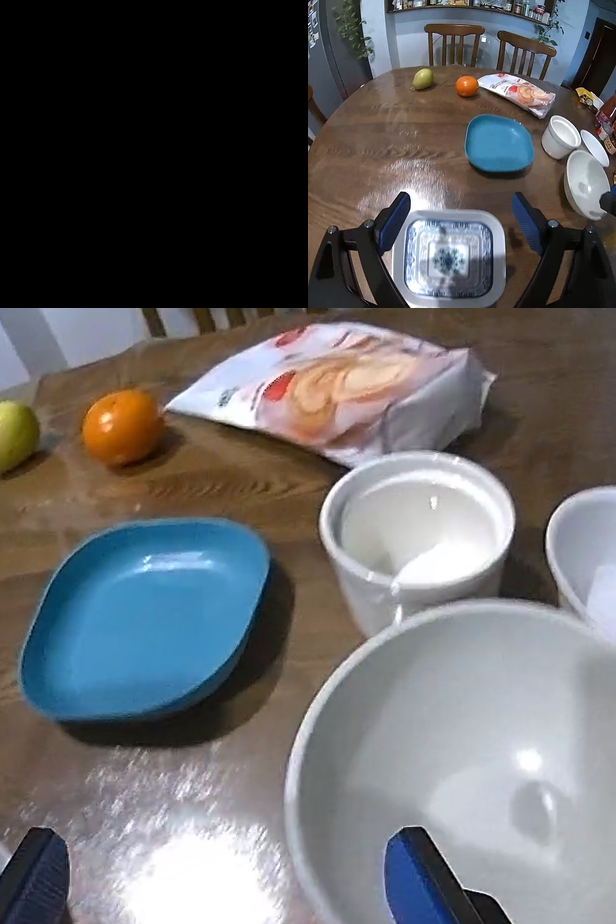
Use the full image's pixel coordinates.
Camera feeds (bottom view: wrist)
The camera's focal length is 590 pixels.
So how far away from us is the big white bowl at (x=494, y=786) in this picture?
8.8 in.
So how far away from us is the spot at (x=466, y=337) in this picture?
18.3 in.
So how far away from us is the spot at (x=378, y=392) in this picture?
12.6 in.
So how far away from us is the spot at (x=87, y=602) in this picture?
13.0 in.
